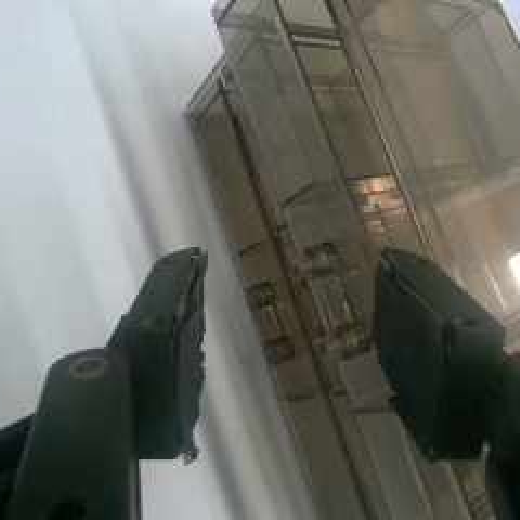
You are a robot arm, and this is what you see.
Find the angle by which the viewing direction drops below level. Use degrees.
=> 55 degrees.
